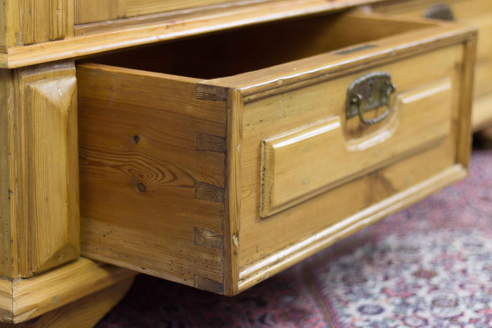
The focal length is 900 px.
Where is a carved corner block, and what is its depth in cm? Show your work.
Pixel: (53, 172)
Opposite edges: (53, 79), (53, 266)
Apparent size = 266 - 79 = 187 px
Real size ≈ 18.9 cm
Distance = focal length · real size / apparent size = 900 · 18.9 / 187 = 91.0 cm
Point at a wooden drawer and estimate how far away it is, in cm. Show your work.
Pixel: (265, 143)
Opposite edges: (82, 193), (472, 78)
Apparent size = √((472 - 82)² + (193 - 78)²) = 407 px
Real size ≈ 42.3 cm
Distance = focal length · real size / apparent size = 900 · 42.3 / 407 = 93.5 cm
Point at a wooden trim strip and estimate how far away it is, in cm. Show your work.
Pixel: (344, 63)
Opposite edges: (198, 82), (476, 27)
Apparent size = √((476 - 198)² + (82 - 27)²) = 283 px
Real size ≈ 30.0 cm
Distance = focal length · real size / apparent size = 900 · 30.0 / 283 = 95.4 cm
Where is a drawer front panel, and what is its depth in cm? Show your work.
Pixel: (357, 186)
Opposite edges: (241, 214), (460, 82)
Apparent size = √((460 - 241)² + (214 - 82)²) = 256 px
Real size ≈ 28.8 cm
Distance = focal length · real size / apparent size = 900 · 28.8 / 256 = 101.2 cm
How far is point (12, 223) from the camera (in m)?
0.90
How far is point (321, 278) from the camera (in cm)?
121.6
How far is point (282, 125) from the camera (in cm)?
90.6
